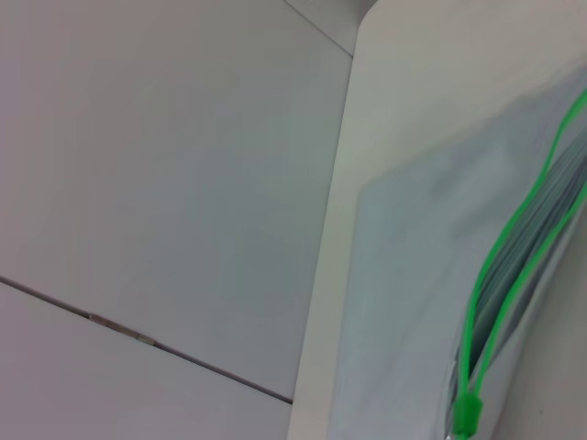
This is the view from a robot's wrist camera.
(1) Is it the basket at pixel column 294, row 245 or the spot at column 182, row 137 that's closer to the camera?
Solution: not in the image
